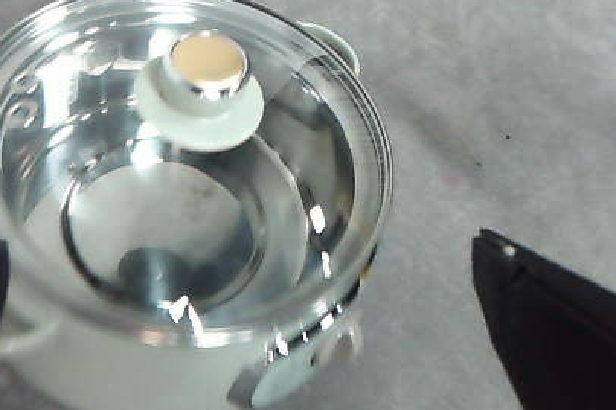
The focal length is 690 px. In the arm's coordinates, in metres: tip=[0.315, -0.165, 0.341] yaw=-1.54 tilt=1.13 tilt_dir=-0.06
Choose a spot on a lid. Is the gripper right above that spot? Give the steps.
Lid: pixel (177, 162)
Spot straight below the gripper: below the picture
Offset right in the picture ≈ 0.003 m
Offset up in the picture ≈ 0.262 m
Picture right, in the arm's axes = (cos(yaw), sin(yaw)) = (cos(-1.54), sin(-1.54)) = (0.031, -1.000)
Picture up, in the arm's axes = (-sin(yaw), cos(yaw)) = (1.000, 0.031)
Move = offset right * picture right + offset up * picture up = 0.003 * (0.031, -1.000) + 0.262 * (1.000, 0.031) = (0.262, 0.005) m
Goal = tip + move = (0.315, -0.165) + (0.262, 0.005) = (0.577, -0.160) m
Distance to move = sqrt(0.262^2 + 0.005^2) = 0.262 m
Lined up (within 0.02 m)? 0.262 >= 0.02, so no
